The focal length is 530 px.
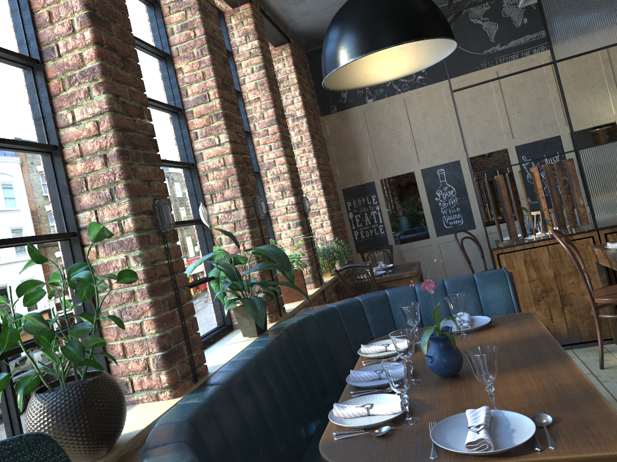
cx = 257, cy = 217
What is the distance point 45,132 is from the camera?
2.05 m

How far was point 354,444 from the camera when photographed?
5.19ft

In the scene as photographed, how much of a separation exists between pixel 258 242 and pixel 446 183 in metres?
3.37

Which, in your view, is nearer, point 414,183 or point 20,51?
point 20,51

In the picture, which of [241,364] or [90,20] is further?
[241,364]

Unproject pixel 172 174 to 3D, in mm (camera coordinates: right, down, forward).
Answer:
(-482, -239, 2970)

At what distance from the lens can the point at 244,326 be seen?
2786mm

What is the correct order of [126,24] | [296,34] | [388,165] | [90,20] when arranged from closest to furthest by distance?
[90,20] → [126,24] → [296,34] → [388,165]

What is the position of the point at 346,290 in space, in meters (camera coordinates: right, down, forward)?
(0.81, 0.67, 4.86)

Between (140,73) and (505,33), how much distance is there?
4.72 m

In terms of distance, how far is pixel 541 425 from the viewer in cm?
143

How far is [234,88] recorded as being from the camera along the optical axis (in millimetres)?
3410

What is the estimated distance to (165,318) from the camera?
2.00 metres

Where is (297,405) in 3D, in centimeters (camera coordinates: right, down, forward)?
(18, 87, 246)

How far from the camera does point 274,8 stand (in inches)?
190

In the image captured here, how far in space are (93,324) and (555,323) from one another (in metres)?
3.57

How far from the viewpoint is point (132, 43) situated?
2251 mm

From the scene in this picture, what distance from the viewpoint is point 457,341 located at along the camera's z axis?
2416 millimetres

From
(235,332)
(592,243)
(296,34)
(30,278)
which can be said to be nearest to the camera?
(30,278)

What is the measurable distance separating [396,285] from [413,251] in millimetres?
1339

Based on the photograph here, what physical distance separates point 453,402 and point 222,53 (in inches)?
97.5

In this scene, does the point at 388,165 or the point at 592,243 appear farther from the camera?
the point at 388,165

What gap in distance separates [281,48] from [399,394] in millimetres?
4328
